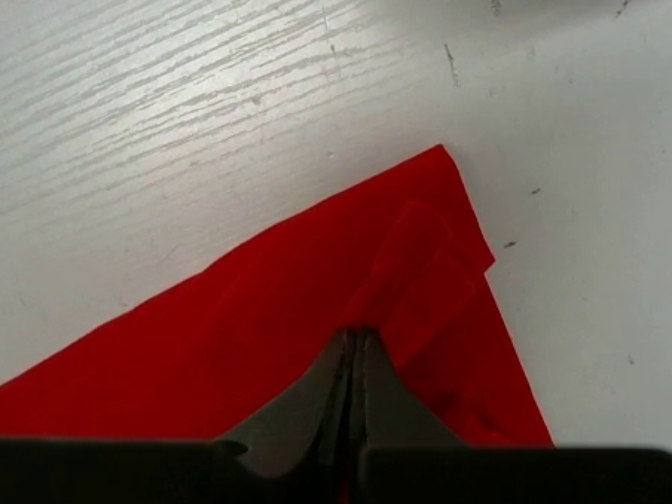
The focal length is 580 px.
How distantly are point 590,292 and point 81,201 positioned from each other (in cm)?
19.4

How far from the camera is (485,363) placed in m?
0.22

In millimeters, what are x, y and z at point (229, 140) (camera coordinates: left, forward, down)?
(37, 209, -39)

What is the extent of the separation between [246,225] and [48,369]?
0.305ft

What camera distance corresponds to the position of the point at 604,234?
8.61 inches

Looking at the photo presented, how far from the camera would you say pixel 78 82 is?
0.669 feet

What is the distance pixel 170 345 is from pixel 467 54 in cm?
15.1

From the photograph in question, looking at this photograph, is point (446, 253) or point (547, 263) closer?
point (446, 253)

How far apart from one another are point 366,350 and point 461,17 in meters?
0.13

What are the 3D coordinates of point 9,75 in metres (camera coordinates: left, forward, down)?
(0.107, 0.203, -0.058)

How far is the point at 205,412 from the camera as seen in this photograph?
22.3 centimetres

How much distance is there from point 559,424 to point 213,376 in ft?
0.47

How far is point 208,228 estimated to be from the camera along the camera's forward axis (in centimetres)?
21.5

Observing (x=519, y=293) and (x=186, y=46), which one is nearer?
(x=186, y=46)

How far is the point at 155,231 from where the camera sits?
215 millimetres

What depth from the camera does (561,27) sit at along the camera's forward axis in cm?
20.2

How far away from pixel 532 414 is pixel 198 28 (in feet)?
0.63

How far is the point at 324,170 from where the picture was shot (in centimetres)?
21.2

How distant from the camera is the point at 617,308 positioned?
0.23 m

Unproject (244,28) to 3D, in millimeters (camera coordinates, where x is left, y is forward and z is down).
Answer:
(30, 201, -75)
